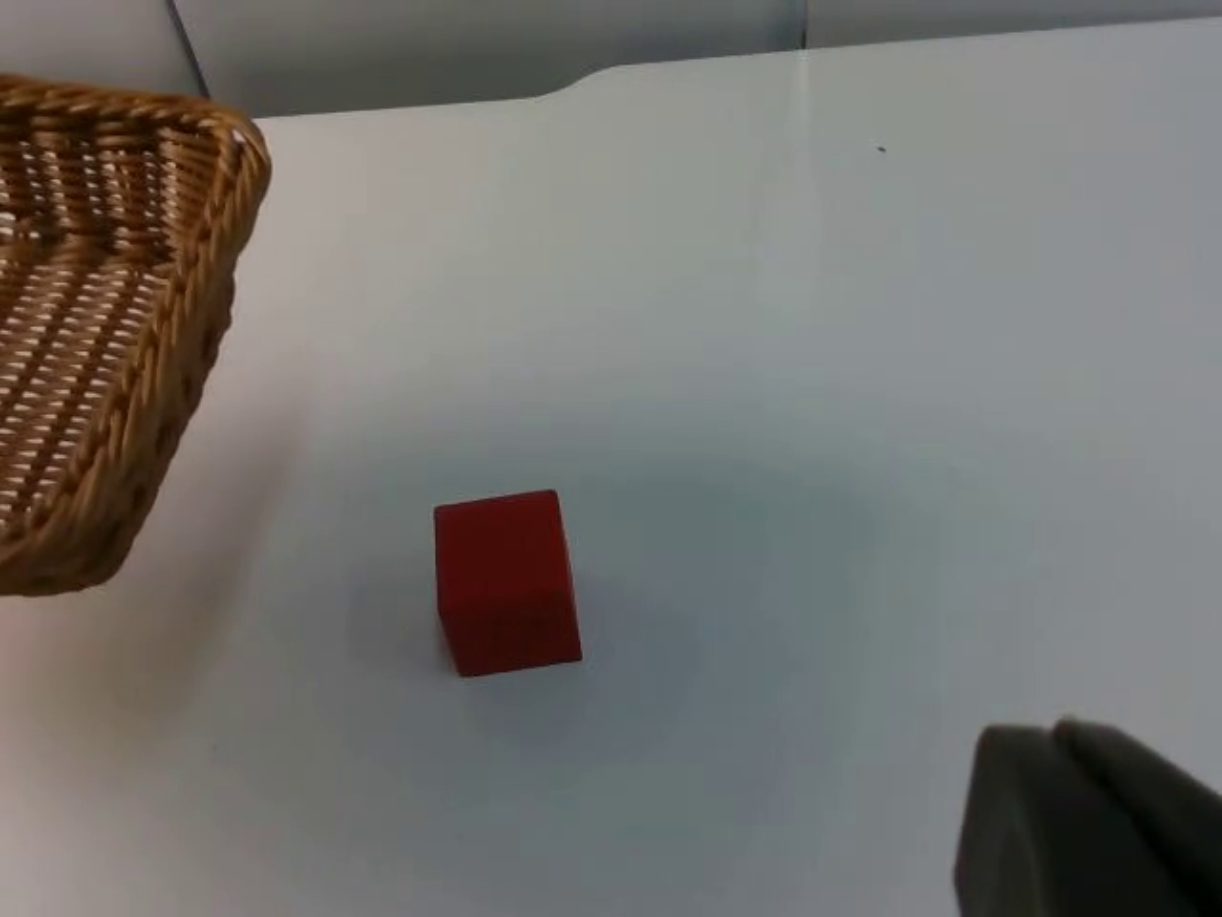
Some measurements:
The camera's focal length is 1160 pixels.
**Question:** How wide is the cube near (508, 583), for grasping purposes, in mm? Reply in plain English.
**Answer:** The real-world width of the cube near (508, 583) is close to 49 mm.

